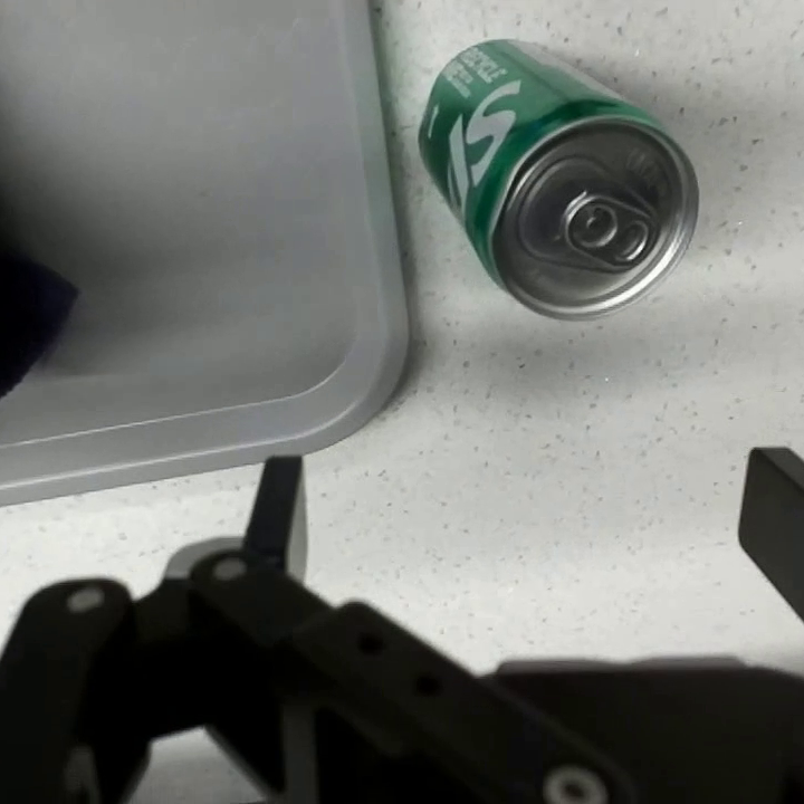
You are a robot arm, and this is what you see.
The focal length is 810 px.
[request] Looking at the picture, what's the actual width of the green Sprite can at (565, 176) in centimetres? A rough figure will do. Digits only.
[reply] 5
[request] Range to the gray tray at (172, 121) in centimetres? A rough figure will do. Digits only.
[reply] 28
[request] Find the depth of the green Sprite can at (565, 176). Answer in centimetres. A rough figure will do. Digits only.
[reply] 20
